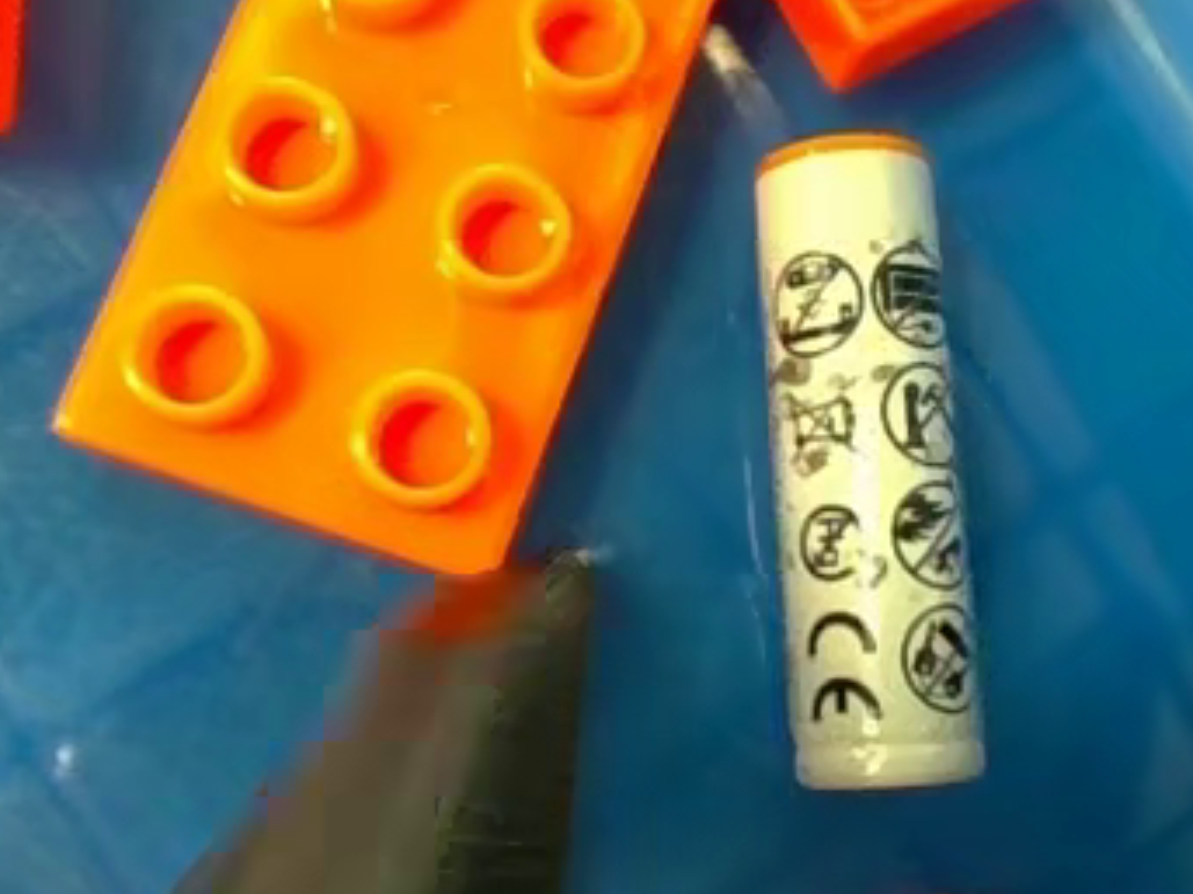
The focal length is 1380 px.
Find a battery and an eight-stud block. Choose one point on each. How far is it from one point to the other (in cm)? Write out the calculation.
Battery: at (867, 464), depth ≈ 10.3 cm
Eight-stud block: at (412, 116), depth ≈ 9.3 cm
Difference across the image ≈ 3.9 cm
Depth difference = 10.3 − 9.3 = 1.0 cm
Total distance = √(difference across the image² + depth difference²) = √(3.9² + 1.0²) = 4.0 cm
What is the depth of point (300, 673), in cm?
10.0
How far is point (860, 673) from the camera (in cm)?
10.2
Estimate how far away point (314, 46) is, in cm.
9.2
